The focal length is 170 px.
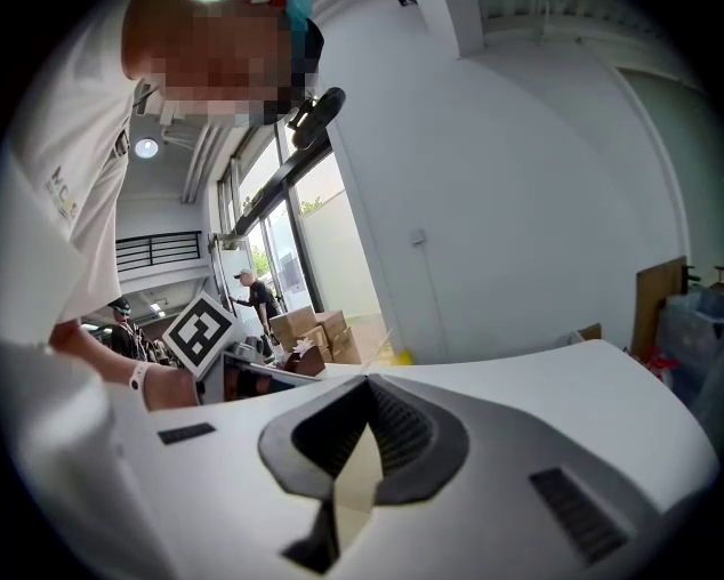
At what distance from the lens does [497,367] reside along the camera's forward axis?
1.254ft

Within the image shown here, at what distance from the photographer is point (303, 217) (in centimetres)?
191.4

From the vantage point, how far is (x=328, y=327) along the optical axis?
135.2 cm

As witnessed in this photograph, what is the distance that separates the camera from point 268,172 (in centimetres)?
218.4

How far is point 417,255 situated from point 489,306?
0.503m

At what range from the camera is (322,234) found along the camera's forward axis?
1.791 metres

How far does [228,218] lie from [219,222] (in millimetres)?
371

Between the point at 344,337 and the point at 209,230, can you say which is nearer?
the point at 344,337

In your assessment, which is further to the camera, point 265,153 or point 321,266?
point 265,153

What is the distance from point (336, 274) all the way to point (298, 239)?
64.2 cm

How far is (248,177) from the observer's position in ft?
8.455

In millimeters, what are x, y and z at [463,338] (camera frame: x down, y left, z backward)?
(291, -601, -920)

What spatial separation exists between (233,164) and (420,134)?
4.130 meters

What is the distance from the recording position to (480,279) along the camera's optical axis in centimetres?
81.9

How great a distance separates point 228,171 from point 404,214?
4.728 m

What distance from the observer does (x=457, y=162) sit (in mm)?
747

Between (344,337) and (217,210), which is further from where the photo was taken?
(217,210)

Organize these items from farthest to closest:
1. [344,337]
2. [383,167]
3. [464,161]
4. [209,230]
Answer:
[209,230], [344,337], [383,167], [464,161]

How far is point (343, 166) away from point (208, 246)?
414.2 cm

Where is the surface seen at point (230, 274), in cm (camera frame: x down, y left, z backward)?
(-33.9, 293.3, -330.8)

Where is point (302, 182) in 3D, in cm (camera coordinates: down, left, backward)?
(-131.2, 73.4, -184.4)

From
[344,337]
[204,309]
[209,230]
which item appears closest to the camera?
[204,309]

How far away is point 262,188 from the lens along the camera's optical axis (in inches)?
81.86
